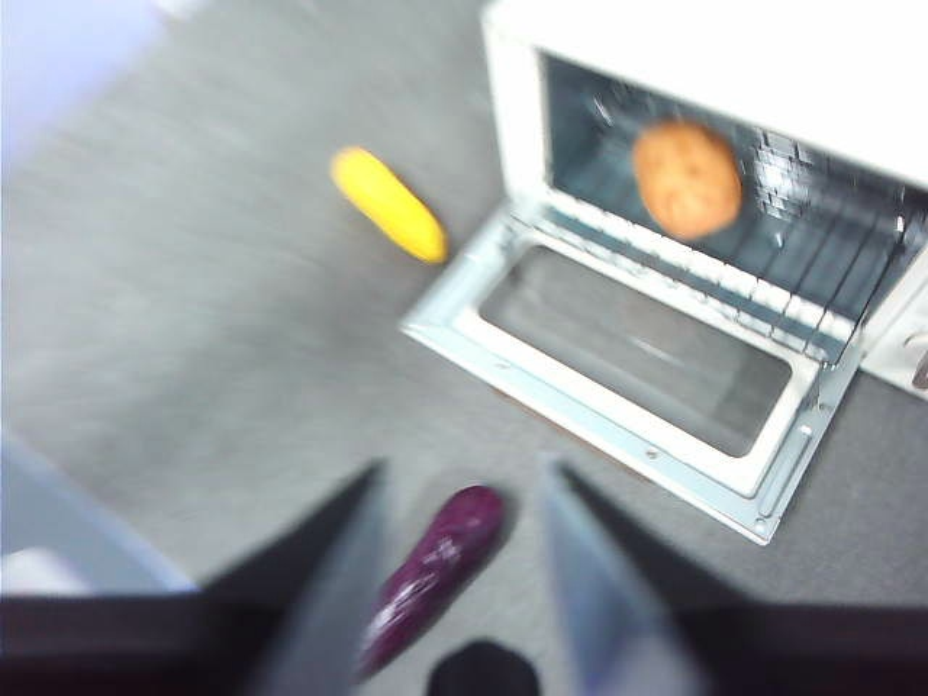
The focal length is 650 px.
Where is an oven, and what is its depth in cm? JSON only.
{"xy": [703, 358], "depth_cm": 51.3}
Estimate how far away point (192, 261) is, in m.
0.618
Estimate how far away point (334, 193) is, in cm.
63.7
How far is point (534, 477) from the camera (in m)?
0.486
